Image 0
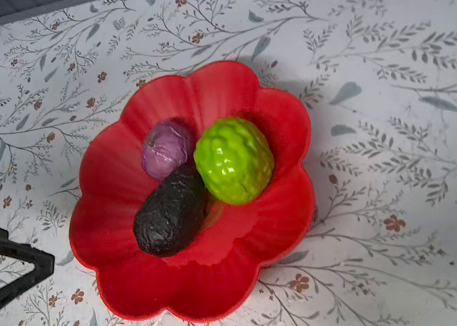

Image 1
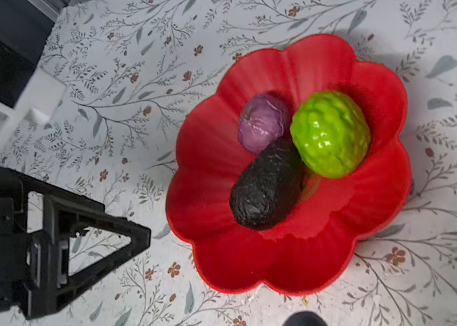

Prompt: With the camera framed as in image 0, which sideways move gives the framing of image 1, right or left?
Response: left

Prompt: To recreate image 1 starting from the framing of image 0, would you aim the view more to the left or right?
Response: left

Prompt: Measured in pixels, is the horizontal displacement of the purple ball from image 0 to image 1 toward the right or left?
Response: right

